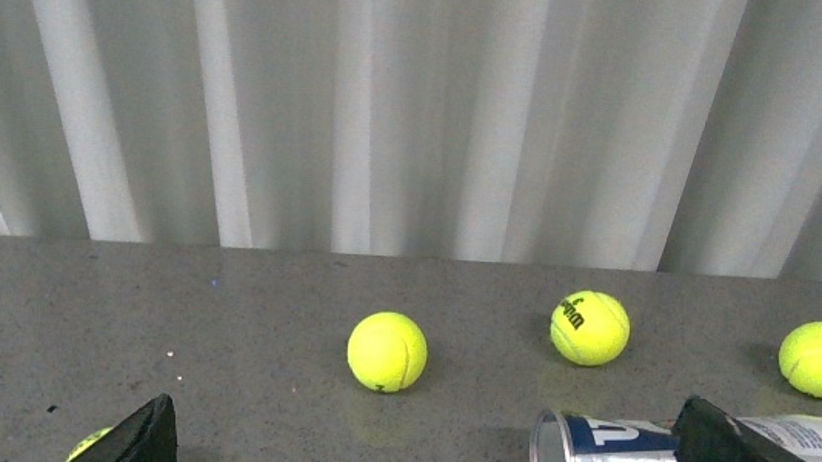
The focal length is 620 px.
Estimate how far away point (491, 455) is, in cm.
47.5
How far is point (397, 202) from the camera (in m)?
0.708
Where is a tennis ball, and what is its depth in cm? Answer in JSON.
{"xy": [388, 347], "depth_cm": 49.9}
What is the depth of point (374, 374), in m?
0.504
